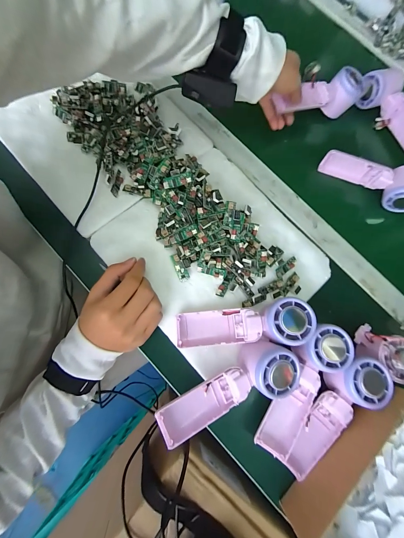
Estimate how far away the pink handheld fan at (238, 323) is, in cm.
29.5
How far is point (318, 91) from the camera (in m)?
0.374
